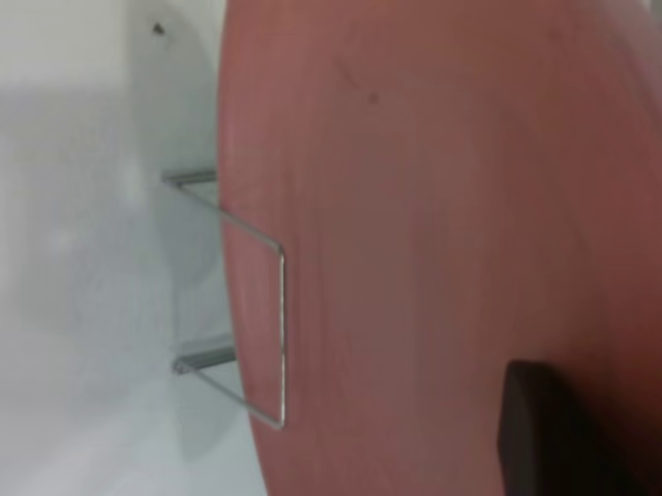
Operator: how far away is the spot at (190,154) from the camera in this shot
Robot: ~11 in
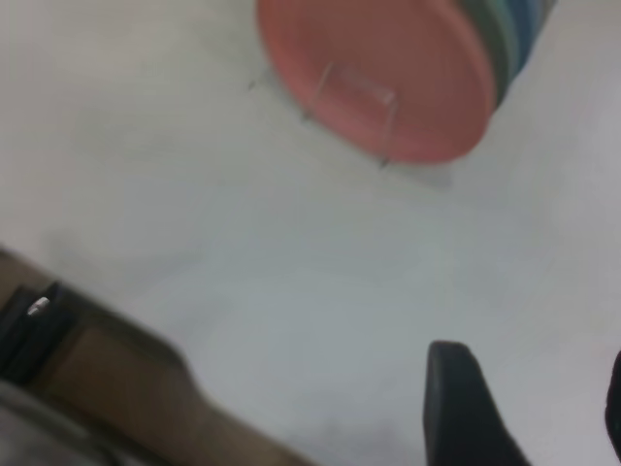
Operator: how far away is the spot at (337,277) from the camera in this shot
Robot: ~20 in
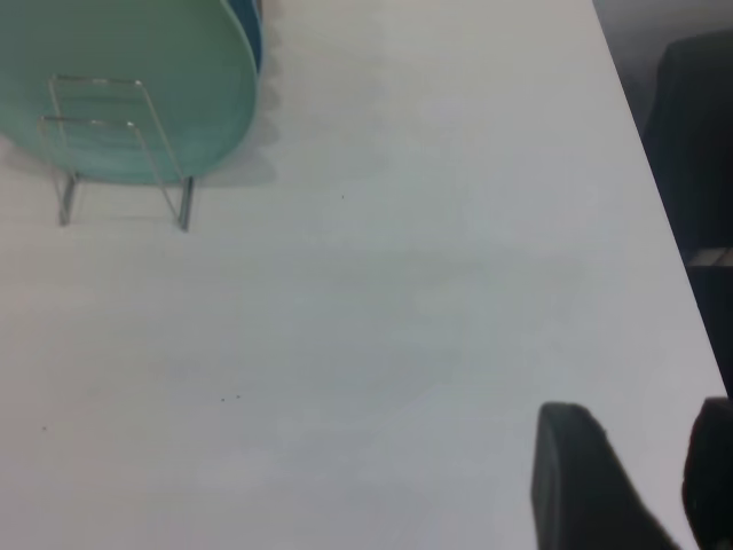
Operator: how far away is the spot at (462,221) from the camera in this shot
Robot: ~21 in
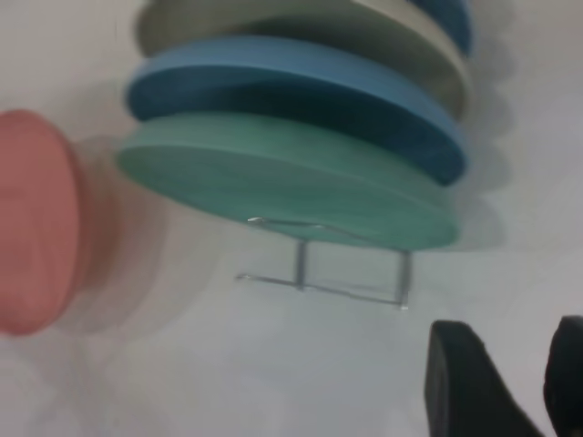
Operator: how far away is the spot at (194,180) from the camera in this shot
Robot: ~12 in
